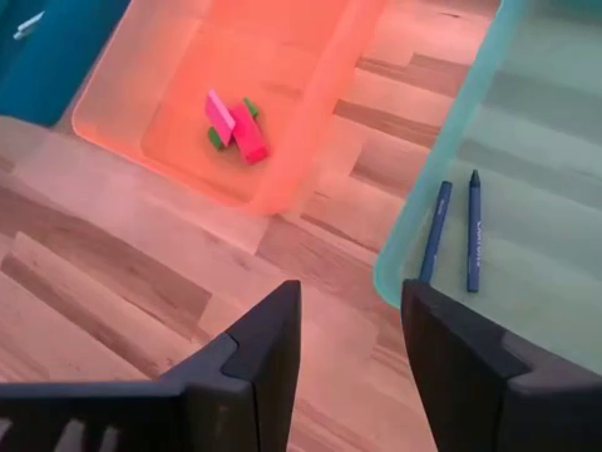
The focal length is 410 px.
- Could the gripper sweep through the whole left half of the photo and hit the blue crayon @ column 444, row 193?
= no
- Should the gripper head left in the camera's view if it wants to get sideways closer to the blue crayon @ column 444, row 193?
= no
